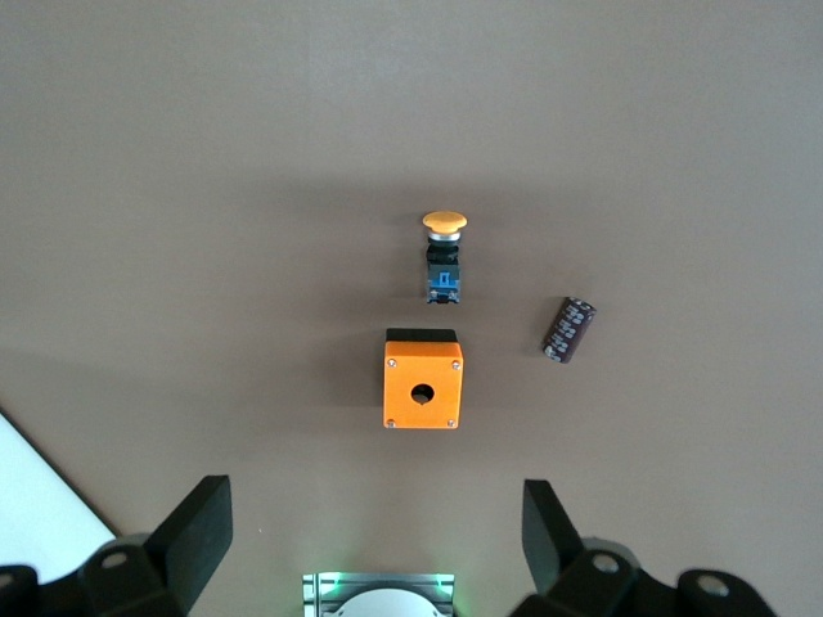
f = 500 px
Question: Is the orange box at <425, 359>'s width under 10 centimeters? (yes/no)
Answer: yes

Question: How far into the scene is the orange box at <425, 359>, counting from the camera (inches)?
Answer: 17.7 inches

